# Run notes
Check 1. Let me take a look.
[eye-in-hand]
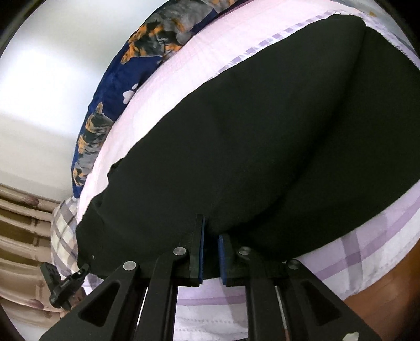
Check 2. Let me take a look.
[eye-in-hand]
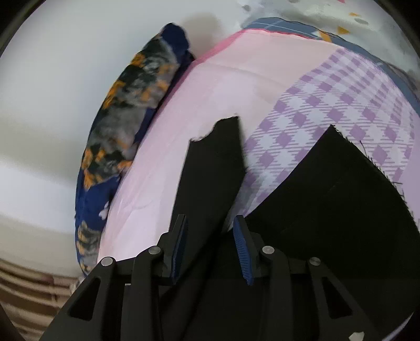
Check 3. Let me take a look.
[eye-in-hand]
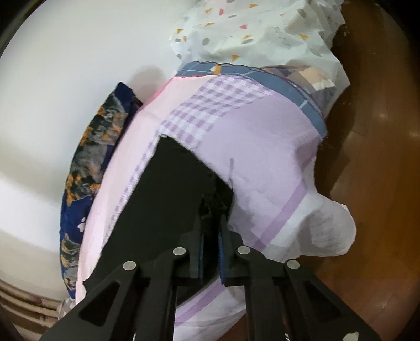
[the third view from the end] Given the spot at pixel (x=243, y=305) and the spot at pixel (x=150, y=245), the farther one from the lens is the spot at pixel (x=150, y=245).
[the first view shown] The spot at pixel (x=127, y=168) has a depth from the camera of 8.6 inches.
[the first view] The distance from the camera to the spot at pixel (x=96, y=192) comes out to 16.6 inches.
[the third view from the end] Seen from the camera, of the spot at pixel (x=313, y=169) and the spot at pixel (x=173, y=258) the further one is the spot at pixel (x=313, y=169).
